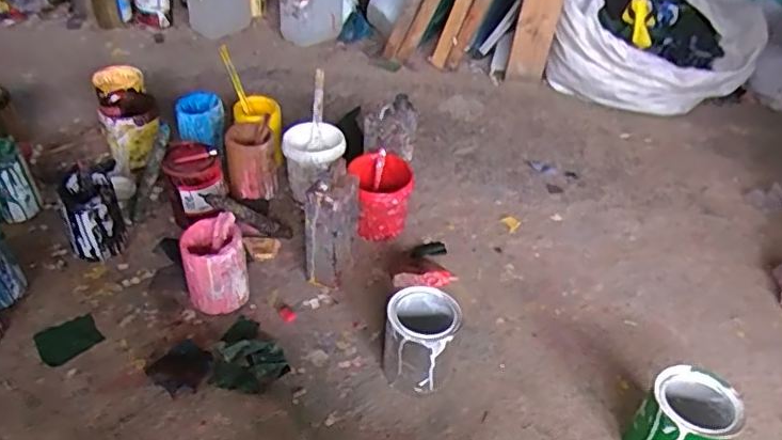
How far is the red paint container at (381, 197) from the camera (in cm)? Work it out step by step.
Endpoints: (378, 151), (378, 242)
Real size: about 17.6 cm
Apparent size = 242 - 151 = 91 px
Focal length: about 600 px
Depth = focal length * real size / apparent size = 600 * 17.6 / 91 = 116.0 cm
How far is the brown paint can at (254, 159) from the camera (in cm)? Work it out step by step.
Endpoints: (247, 122), (255, 200)
Real size: about 15.7 cm
Apparent size = sqrt((255 - 247)^2 + (200 - 122)^2) = 78 px
Depth = focal length * real size / apparent size = 600 * 15.7 / 78 = 120.8 cm
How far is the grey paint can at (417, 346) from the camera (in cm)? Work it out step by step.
Endpoints: (422, 286), (422, 394)
Real size: about 16.6 cm
Apparent size = 394 - 286 = 108 px
Depth = focal length * real size / apparent size = 600 * 16.6 / 108 = 92.2 cm
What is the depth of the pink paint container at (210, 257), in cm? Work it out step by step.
Endpoints: (206, 218), (225, 314)
Real size: about 16.6 cm
Apparent size = sqrt((225 - 206)^2 + (314 - 218)^2) = 98 px
Depth = focal length * real size / apparent size = 600 * 16.6 / 98 = 101.6 cm
